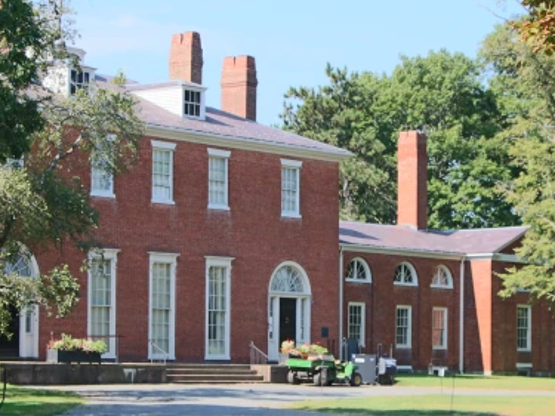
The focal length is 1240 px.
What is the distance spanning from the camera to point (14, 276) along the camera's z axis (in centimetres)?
2876

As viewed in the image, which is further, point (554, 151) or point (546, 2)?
point (554, 151)

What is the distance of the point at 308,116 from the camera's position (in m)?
70.6

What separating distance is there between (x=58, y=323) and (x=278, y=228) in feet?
30.8

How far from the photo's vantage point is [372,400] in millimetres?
29706

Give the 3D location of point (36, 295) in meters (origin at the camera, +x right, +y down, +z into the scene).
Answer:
(-5.57, 2.02, 28.68)

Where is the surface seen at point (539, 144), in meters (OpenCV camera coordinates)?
(9.61, -2.34, 45.28)

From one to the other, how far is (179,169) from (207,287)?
4.13m

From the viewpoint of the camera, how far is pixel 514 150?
45733 mm

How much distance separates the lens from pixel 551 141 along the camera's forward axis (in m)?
45.0

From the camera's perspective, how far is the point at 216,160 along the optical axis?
4243cm

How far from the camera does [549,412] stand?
2611 cm

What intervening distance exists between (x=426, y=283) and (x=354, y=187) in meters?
16.8

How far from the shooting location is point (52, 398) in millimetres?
28288

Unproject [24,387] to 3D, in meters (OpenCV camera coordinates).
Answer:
(-6.70, 4.74, 32.79)

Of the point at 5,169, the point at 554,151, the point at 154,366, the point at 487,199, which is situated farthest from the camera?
the point at 487,199

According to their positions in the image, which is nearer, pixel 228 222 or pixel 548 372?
pixel 228 222

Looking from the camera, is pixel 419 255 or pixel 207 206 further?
pixel 419 255

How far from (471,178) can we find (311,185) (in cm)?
2446

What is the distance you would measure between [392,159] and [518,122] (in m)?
25.1

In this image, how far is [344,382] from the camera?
3867 cm

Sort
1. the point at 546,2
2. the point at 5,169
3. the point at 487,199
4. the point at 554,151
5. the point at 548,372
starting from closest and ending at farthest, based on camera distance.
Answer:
the point at 546,2, the point at 5,169, the point at 554,151, the point at 548,372, the point at 487,199

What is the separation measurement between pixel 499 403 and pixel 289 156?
17.2m
